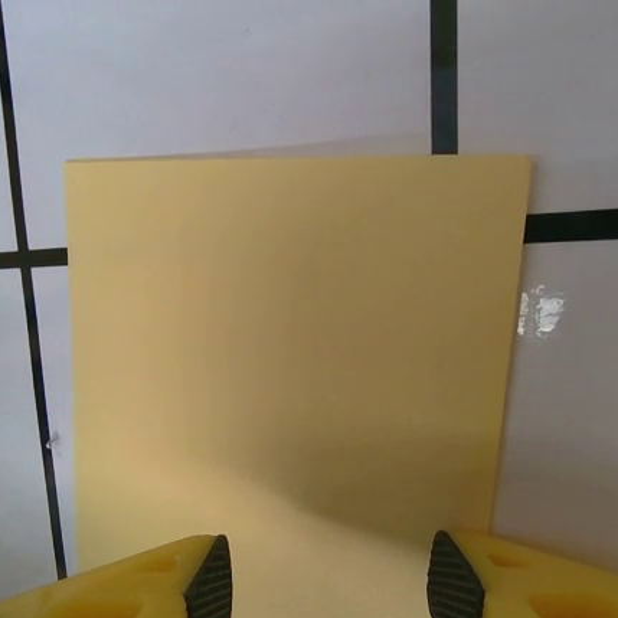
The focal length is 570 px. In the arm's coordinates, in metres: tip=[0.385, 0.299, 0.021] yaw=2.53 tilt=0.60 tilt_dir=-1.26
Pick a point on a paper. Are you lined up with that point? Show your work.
Paper: at (293, 332)
Spot straight below the gripper: (357, 540)
Error right in the image: about -0.010 m
Error up in the image: about 0.037 m
Image right, in the arm's axes = (cos(yaw), sin(yaw)) = (cos(2.53), sin(2.53)) = (-0.819, 0.574)
Image up, in the arm's axes = (-sin(yaw), cos(yaw)) = (-0.574, -0.819)
Move = error right * image right + error up * image up = -0.010 * (-0.819, 0.574) + 0.037 * (-0.574, -0.819) = (-0.013, -0.036) m
New position = tip + move = (0.385, 0.299) + (-0.013, -0.036) = (0.372, 0.263) m
Length of the move = sqrt((-0.013)^2 + (-0.036)^2) = 0.038 m
Lined up (within 0.02 m)? 0.038 >= 0.02, so no
